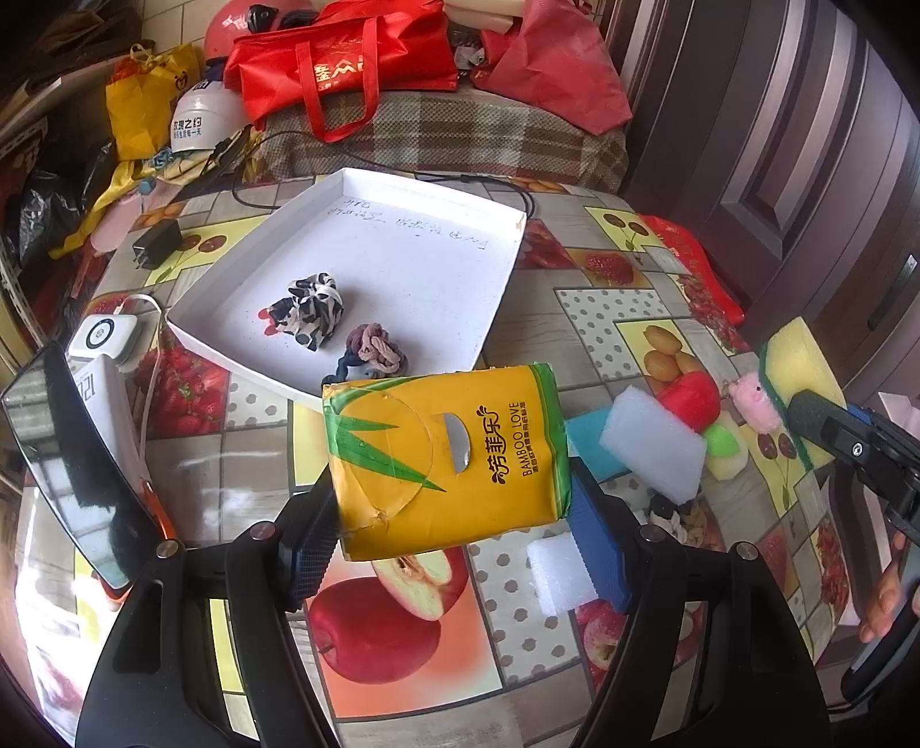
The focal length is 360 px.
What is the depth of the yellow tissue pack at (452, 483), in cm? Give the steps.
Actual span ≈ 5.0 cm
Edge pixels: (436, 374), (461, 545)
Span in the image = √((461 - 436)² + (545 - 374)²) = 173 px
Distance from the camera = focal length × actual span / span in the image = 360 × 5.0 / 173 = 10.4 cm
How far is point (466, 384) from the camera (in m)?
0.104
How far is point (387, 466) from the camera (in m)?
0.092
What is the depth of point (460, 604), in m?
0.182
